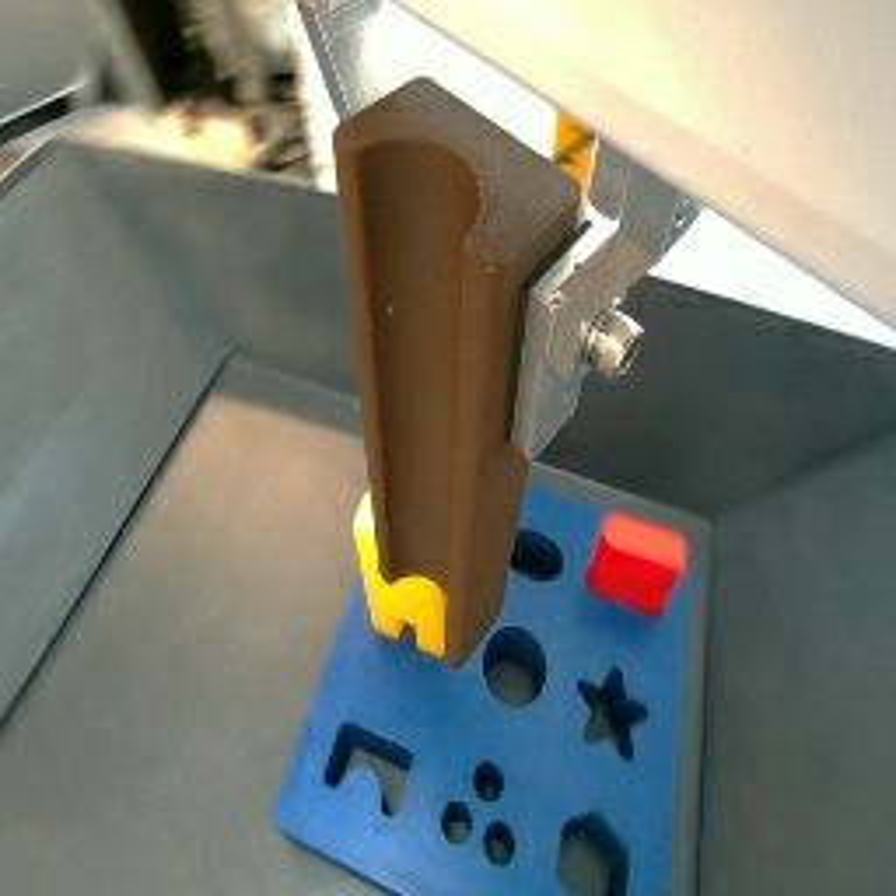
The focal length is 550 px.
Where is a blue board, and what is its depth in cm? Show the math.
Pixel: (414, 771)
Edge pixels: (320, 684), (680, 704)
Apparent size = √((680 − 320)² + (704 − 684)²) = 361 px
Physical size ≈ 23.7 cm
Depth = focal length × physical size ÷ apparent size = 550 × 23.7 ÷ 361 = 36.1 cm
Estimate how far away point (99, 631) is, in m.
0.439
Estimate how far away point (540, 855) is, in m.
0.317
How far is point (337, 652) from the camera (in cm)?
37.6
